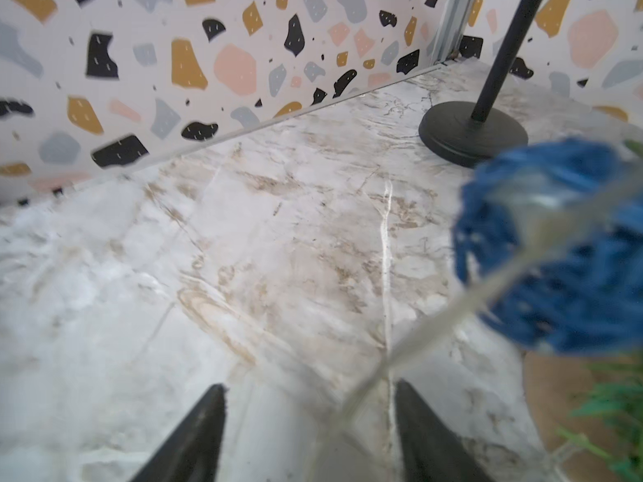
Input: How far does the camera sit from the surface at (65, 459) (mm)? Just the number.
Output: 136
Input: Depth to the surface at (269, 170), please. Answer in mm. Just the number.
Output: 282
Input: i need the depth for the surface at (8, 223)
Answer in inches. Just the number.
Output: 9.0
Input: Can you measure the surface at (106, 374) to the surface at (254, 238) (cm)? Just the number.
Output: 12.6
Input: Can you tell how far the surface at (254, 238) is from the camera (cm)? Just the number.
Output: 22.9
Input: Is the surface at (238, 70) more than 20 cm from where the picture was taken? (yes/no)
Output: yes
